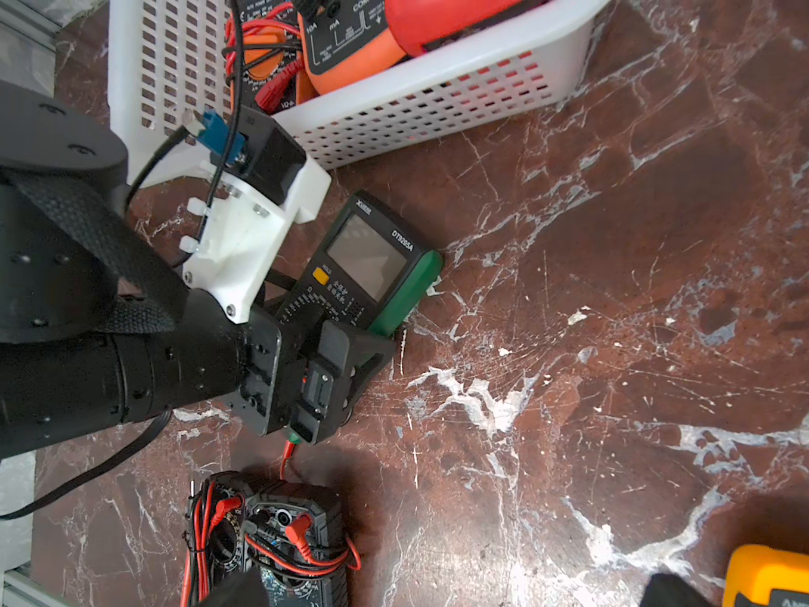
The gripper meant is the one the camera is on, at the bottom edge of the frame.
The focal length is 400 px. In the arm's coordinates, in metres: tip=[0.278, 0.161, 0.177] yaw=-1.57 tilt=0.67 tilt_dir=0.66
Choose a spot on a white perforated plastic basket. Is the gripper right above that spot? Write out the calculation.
White perforated plastic basket: pixel (461, 95)
Where the gripper would land: (572, 462)
Gap right in the picture ≈ -0.049 m
Gap up in the picture ≈ 0.194 m
Picture right, in the arm's axes = (cos(yaw), sin(yaw)) = (cos(-1.57), sin(-1.57)) = (0.001, -1.000)
Picture up, in the arm's axes = (-sin(yaw), cos(yaw)) = (1.000, 0.001)
Move = gap right · picture right + gap up · picture up = -0.049 · (0.001, -1.000) + 0.194 · (1.000, 0.001) = (0.194, 0.049) m
New position = tip + move = (0.278, 0.161) + (0.194, 0.049) = (0.472, 0.210) m
Distance to move = √(0.194² + 0.049²) = 0.200 m
Lined up (within 0.02 m)? 0.200 ≥ 0.02, so no
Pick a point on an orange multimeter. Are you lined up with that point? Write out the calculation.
Orange multimeter: pixel (346, 36)
Where the gripper would land: (572, 462)
Gap right in the picture ≈ -0.109 m
Gap up in the picture ≈ 0.228 m
Picture right, in the arm's axes = (cos(yaw), sin(yaw)) = (cos(-1.57), sin(-1.57)) = (0.001, -1.000)
Picture up, in the arm's axes = (-sin(yaw), cos(yaw)) = (1.000, 0.001)
Move = gap right · picture right + gap up · picture up = -0.109 · (0.001, -1.000) + 0.228 · (1.000, 0.001) = (0.228, 0.109) m
New position = tip + move = (0.278, 0.161) + (0.228, 0.109) = (0.506, 0.270) m
Distance to move = √(0.228² + 0.109²) = 0.253 m
Lined up (within 0.02 m)? 0.253 ≥ 0.02, so no
